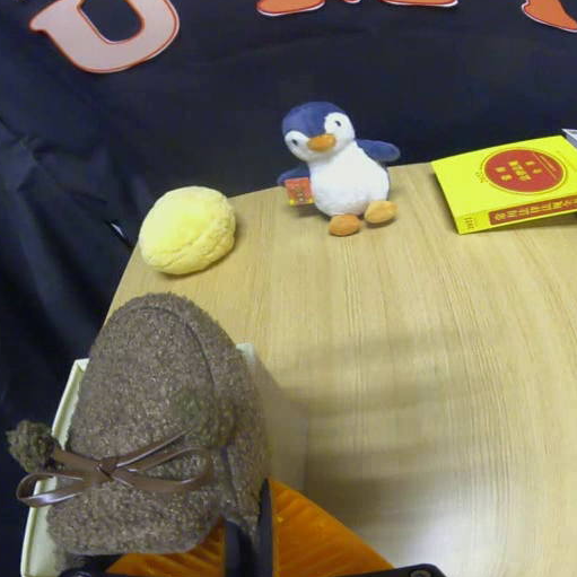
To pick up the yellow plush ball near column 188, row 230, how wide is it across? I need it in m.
0.150 m

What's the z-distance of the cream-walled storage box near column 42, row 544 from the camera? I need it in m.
0.236 m

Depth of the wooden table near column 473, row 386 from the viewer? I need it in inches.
13.3 in

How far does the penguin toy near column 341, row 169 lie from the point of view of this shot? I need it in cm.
46.5 cm

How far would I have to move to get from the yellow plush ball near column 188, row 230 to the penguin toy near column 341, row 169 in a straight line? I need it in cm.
24.7 cm

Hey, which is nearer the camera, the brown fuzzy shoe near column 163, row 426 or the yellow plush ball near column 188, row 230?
the brown fuzzy shoe

